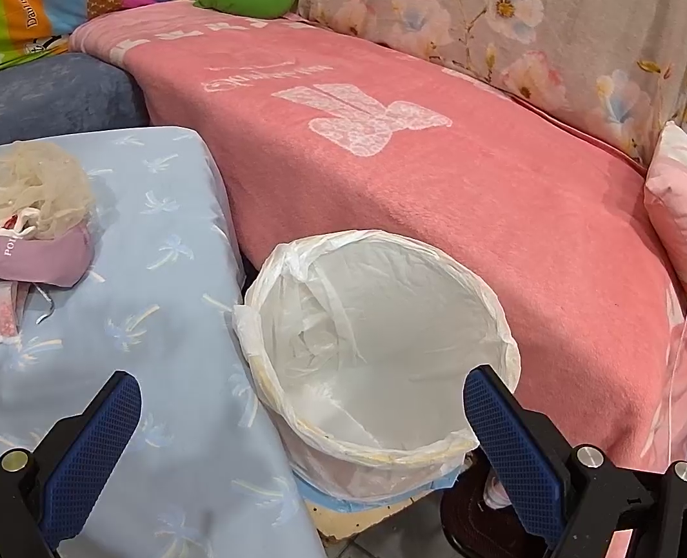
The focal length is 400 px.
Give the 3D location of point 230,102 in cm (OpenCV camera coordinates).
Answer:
(-16.6, -26.5, 54.2)

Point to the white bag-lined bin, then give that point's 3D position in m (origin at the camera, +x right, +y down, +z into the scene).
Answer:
[385, 348], at (0.055, 0.089, 0.509)

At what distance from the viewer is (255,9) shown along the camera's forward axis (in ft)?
3.437

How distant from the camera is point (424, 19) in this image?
2.962 feet

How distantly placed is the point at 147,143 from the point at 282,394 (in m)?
0.424

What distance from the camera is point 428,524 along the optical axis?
2.922 ft

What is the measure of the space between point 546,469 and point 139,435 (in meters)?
0.254

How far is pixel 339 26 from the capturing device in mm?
1089

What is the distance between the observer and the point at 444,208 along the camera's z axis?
17.59 inches

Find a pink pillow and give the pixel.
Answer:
[682, 206]

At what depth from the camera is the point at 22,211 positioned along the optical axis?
0.276 m

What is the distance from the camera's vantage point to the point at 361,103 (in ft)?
2.023

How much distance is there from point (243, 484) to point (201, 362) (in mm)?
100

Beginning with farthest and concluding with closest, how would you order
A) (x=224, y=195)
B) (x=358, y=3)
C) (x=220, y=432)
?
(x=358, y=3), (x=224, y=195), (x=220, y=432)

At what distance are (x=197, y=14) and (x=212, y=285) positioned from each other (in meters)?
1.052

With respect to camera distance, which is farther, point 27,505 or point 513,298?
point 513,298

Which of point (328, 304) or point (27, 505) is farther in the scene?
point (328, 304)

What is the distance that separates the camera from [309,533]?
0.724ft

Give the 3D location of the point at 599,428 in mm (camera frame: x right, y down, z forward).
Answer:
(285, 165, 352)
